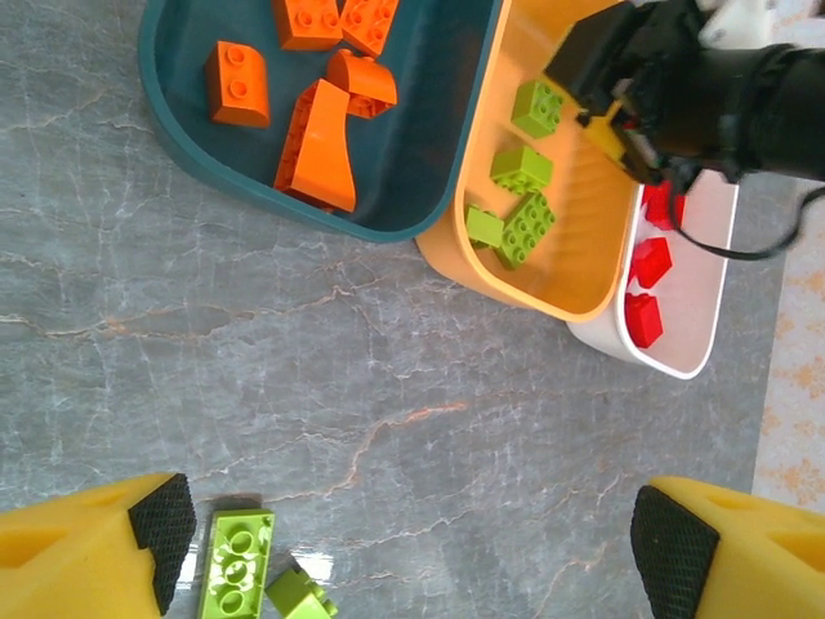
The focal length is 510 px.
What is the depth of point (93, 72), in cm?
24.2
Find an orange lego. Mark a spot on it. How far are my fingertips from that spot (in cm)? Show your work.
Where the fingertips would meet: at (412, 498), depth ≈ 9.4 cm
Orange lego: at (236, 67), depth ≈ 24.9 cm
Ahead = object depth - fingertip depth = 24.9 - 9.4 = 15.5 cm
Right of the fingertips ≈ -8.5 cm
Down from the fingertips ≈ -15.5 cm
Distance = sqrt(ahead^2 + right^2 + down^2) = sqrt(15.5^2 + (-8.5)^2 + (-15.5)^2) = 23.5 cm
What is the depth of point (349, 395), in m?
0.324
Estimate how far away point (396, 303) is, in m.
0.343
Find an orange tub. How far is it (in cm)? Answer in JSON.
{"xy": [569, 277], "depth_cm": 39.0}
